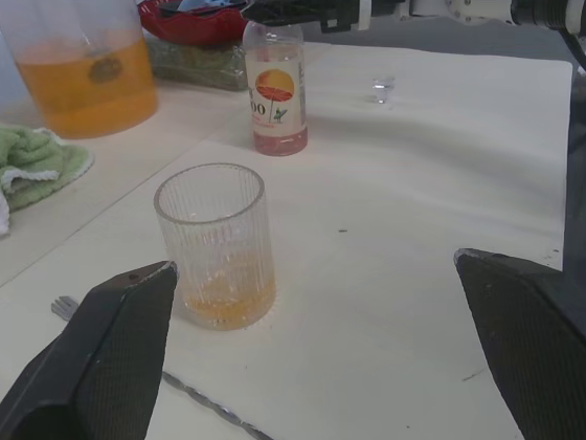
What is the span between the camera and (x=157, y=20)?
579 mm

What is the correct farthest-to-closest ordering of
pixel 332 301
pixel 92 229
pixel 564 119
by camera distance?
pixel 564 119 → pixel 92 229 → pixel 332 301

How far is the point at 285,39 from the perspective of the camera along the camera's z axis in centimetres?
40.0

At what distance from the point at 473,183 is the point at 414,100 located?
0.200 metres

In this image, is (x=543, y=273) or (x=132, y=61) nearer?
(x=543, y=273)

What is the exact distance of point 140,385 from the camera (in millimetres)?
73

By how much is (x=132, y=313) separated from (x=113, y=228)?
335mm

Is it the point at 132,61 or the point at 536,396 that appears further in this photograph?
the point at 132,61

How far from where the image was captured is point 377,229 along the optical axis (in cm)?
35.3

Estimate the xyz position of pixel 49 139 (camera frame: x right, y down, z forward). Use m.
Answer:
(-0.265, -0.087, 0.441)

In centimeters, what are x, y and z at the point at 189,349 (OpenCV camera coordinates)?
(-6.8, 8.5, 26.8)

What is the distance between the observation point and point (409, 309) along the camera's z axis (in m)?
0.284

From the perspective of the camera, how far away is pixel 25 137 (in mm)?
420

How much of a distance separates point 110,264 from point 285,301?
0.509ft

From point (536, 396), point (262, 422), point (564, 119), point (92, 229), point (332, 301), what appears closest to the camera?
point (536, 396)

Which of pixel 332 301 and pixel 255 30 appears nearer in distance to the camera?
pixel 332 301

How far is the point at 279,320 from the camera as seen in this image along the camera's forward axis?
284 millimetres

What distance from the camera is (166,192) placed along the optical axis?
257mm

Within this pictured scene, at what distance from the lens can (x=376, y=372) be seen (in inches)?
9.74

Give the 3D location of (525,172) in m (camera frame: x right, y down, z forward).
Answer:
(0.225, -0.046, 0.406)

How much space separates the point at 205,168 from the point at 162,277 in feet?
0.624

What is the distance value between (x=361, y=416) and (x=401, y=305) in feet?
0.284

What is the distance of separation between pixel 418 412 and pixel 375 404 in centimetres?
2.3
